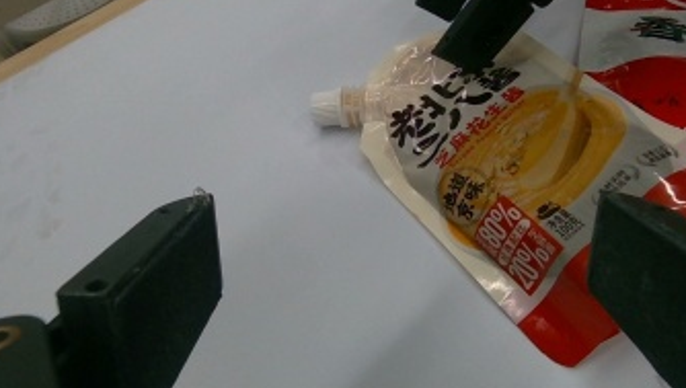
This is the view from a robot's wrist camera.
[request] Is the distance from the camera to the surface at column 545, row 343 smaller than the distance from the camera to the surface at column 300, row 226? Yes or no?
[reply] yes
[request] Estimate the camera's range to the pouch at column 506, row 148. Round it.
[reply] 17 cm
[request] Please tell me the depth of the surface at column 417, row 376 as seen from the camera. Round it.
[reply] 15 cm
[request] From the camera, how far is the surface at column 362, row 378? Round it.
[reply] 15 cm
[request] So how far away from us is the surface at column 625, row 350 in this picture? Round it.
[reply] 14 cm
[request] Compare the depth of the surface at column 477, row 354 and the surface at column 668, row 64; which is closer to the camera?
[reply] the surface at column 477, row 354
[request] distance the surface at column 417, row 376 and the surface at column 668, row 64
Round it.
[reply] 17 cm
